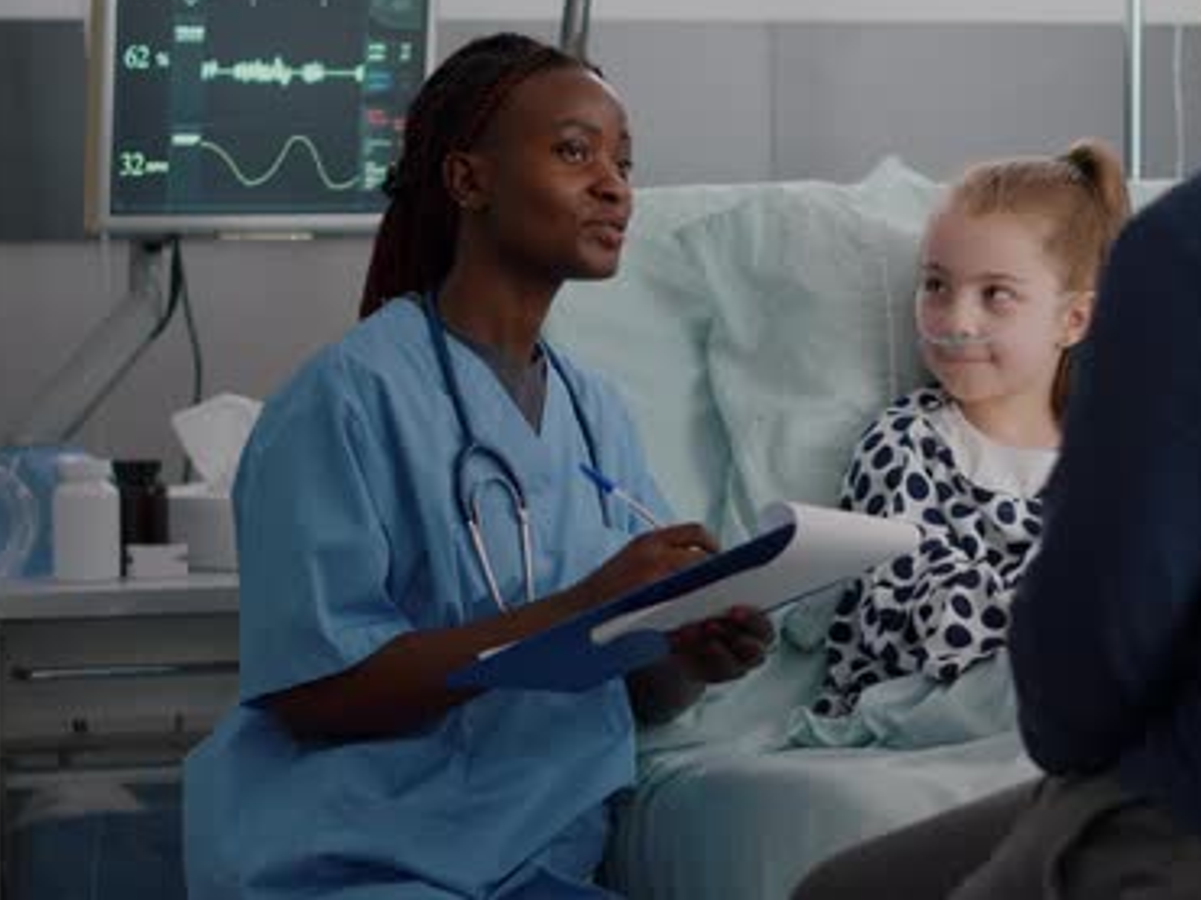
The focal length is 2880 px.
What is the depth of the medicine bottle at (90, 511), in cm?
290.0
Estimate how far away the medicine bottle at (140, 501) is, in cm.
302.0
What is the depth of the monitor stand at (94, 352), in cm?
333.6
